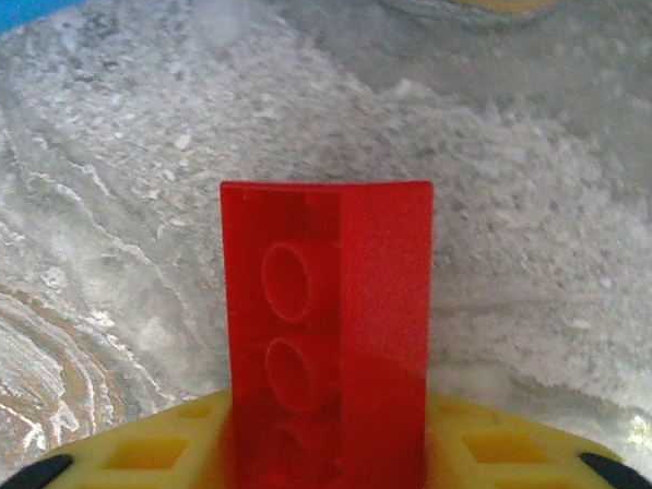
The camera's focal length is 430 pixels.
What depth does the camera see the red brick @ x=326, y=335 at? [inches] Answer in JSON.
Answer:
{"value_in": 2.7}
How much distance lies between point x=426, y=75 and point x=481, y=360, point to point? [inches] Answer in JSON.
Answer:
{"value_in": 2.3}
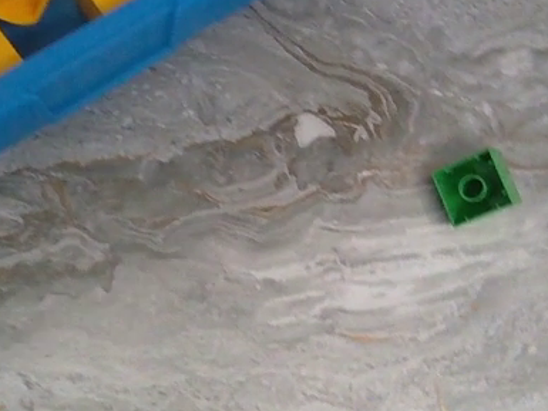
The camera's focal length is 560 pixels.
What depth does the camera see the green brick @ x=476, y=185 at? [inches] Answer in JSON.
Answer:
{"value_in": 11.6}
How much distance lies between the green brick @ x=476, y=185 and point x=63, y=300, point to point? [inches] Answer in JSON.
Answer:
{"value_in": 8.4}
